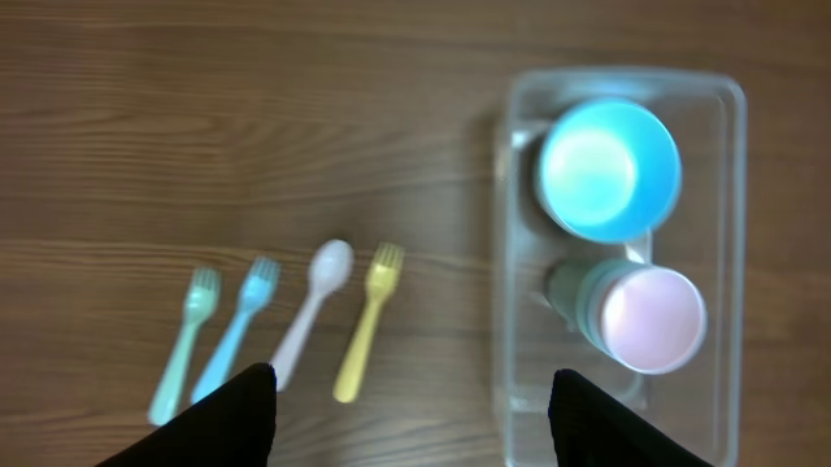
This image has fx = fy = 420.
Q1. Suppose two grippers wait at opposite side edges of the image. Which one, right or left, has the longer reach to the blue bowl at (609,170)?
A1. left

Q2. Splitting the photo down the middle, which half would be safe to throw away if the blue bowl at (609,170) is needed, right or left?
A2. left

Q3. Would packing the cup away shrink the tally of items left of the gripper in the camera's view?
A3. no

